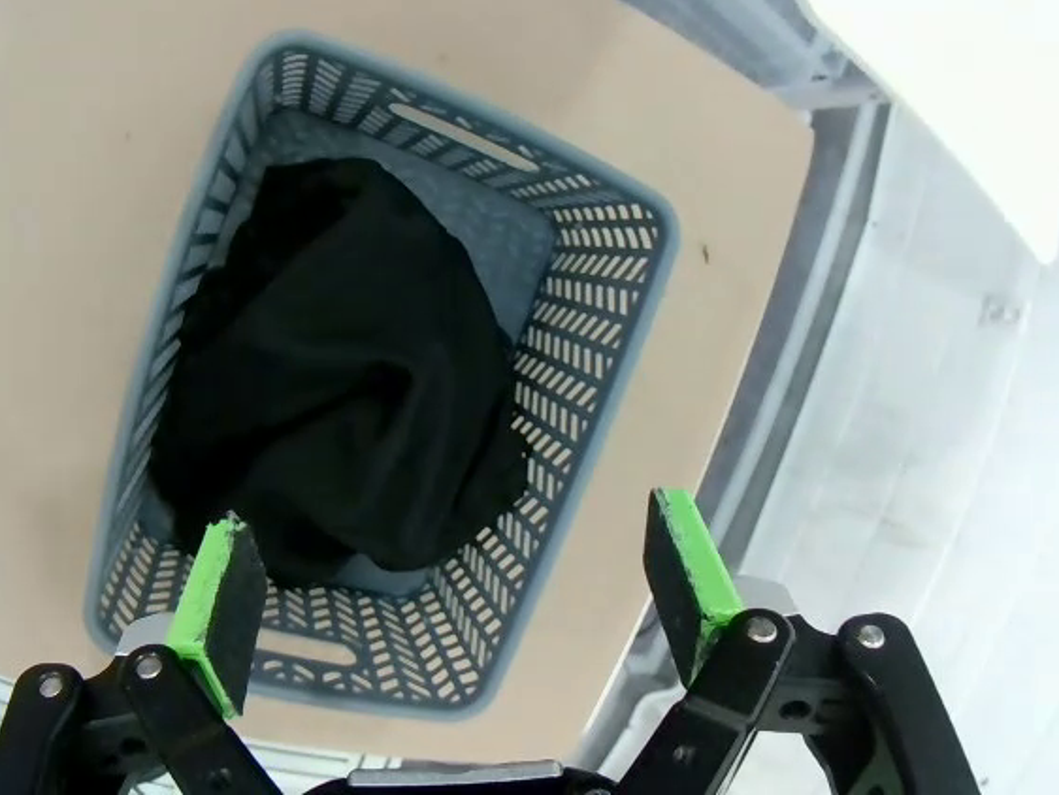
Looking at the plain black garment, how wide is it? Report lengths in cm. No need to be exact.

approximately 18 cm

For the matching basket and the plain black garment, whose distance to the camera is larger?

the matching basket

